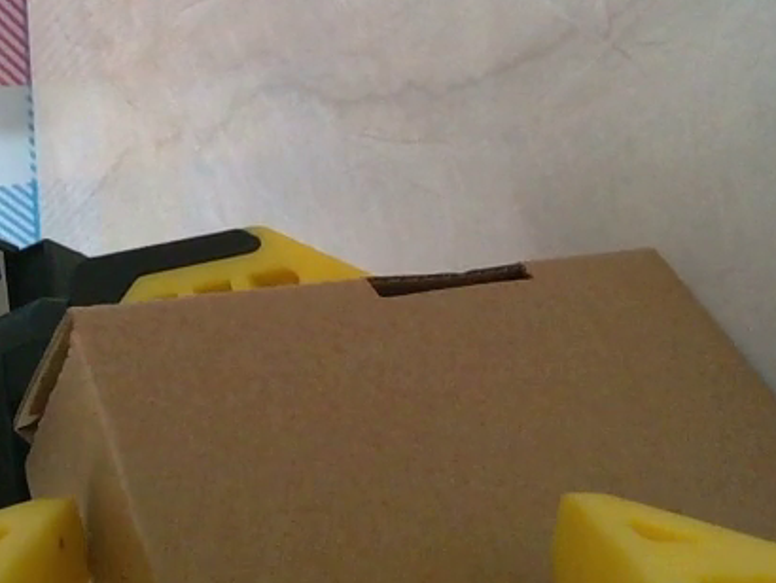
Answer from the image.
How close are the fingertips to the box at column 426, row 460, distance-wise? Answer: approx. 2.0 centimetres
